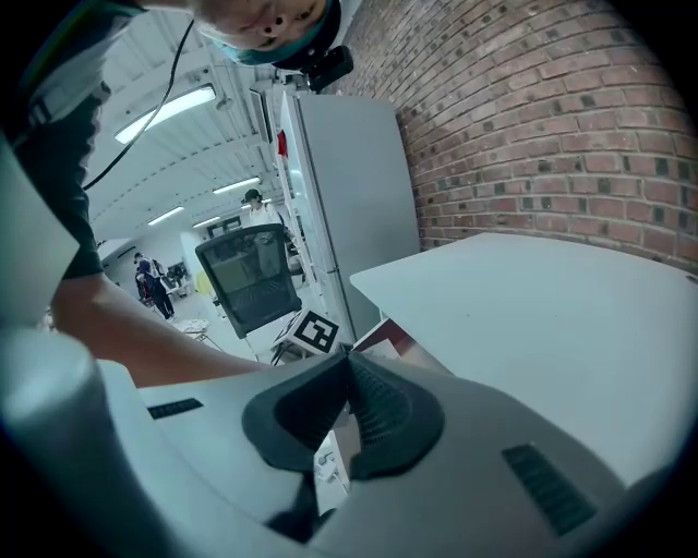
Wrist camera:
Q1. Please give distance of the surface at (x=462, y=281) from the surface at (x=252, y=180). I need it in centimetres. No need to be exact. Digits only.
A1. 482

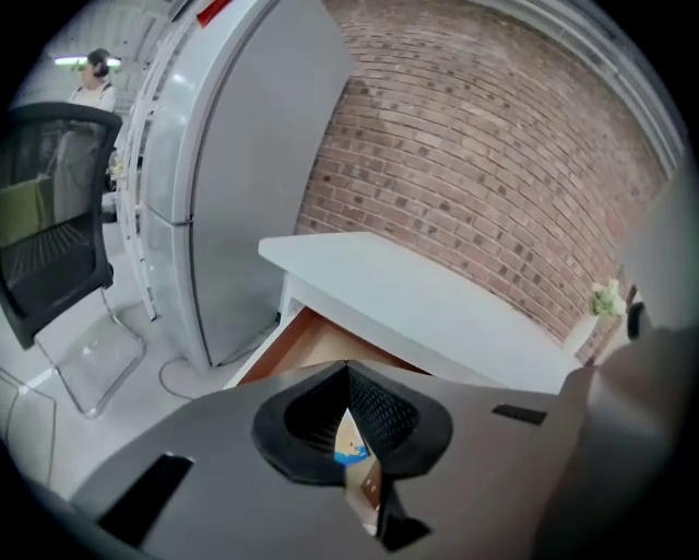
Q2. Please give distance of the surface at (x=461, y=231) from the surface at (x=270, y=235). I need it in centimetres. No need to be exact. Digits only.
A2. 80

